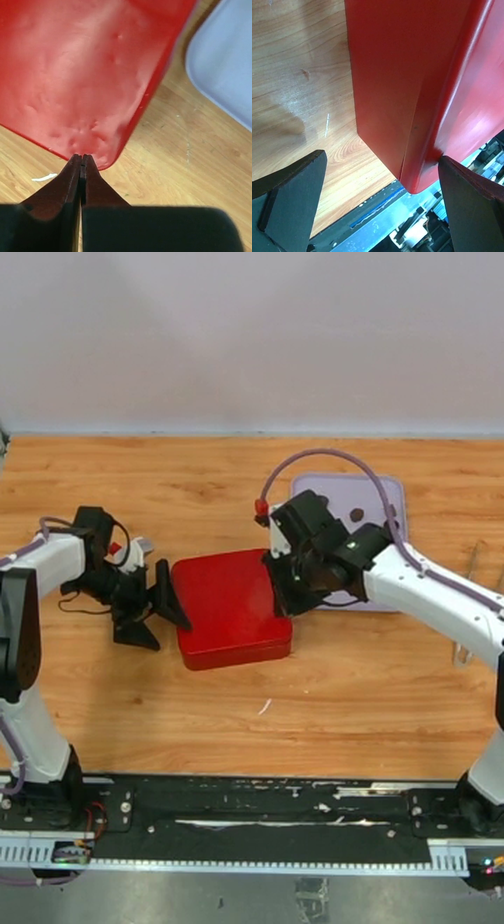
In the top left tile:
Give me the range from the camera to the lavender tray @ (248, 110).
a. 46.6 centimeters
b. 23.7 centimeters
b. 23.7 centimeters

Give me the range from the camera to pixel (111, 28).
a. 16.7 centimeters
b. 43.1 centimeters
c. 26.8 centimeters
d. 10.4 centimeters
a. 16.7 centimeters

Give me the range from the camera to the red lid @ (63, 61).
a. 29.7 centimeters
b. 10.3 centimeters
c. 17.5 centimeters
c. 17.5 centimeters

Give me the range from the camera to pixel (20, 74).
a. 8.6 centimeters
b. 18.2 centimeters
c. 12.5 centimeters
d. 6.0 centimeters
b. 18.2 centimeters

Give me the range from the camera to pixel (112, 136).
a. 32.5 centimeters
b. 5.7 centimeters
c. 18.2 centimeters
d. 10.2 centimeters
c. 18.2 centimeters

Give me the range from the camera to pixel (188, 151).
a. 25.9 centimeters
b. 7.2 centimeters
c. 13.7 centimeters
a. 25.9 centimeters

